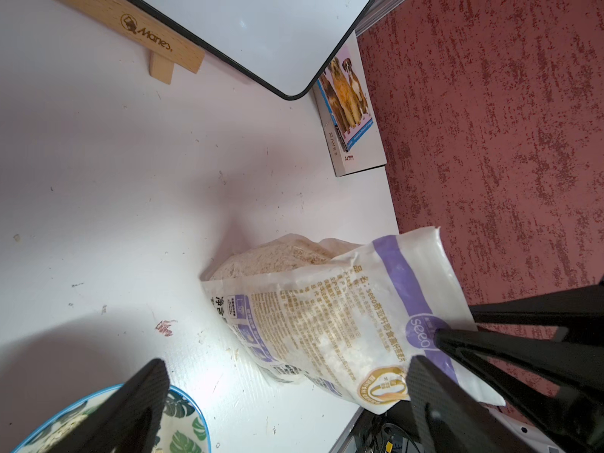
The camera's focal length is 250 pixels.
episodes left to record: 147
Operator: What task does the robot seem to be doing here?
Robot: It seems to be handling a printed plastic bag over the table, possibly to pour its contents out.
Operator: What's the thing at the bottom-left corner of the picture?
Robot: It's a round plate or dish with a green leaf pattern and a blue rim.
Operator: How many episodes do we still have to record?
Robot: There are 147 episodes left to record.
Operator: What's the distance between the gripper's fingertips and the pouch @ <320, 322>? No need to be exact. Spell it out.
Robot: Eight centimetres
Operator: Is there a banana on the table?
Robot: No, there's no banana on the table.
